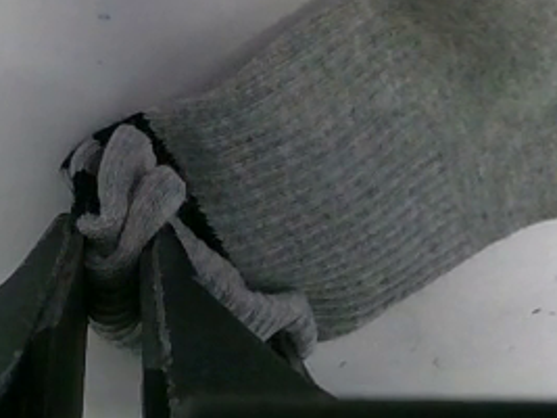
[request] Depth estimate for pixel (x=215, y=166), please. Report lengths in mm. A rough figure will do. Return JSON.
[reply] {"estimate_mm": 157}
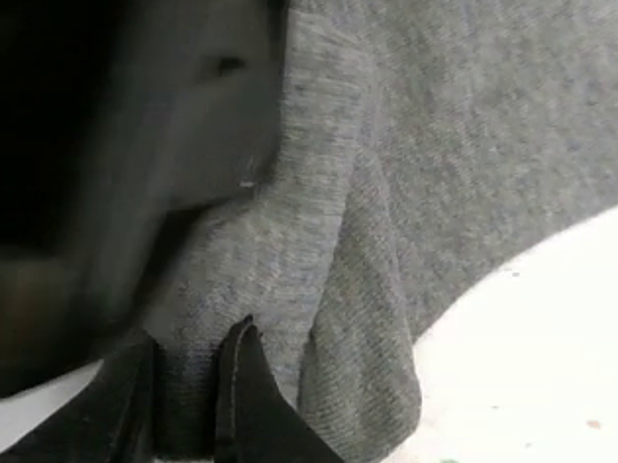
[request] Depth estimate for pixel (x=377, y=281), please. Report lengths in mm. A rough figure will do. Return JSON.
[reply] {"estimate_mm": 162}
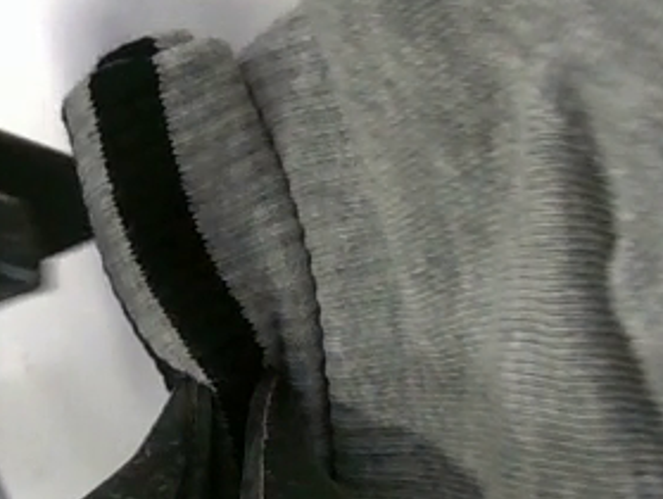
[request] Depth estimate for pixel (x=509, y=153), please. Report lengths in mm. A rough figure will do. Return JSON.
[reply] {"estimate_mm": 104}
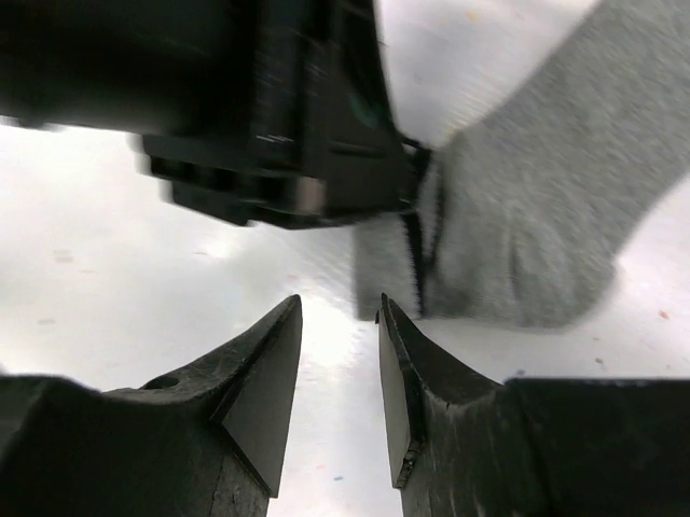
[request] Depth estimate for pixel (x=55, y=463), please. Report lengths in mm. A rough figure will do. Return JSON.
[reply] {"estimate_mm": 34}
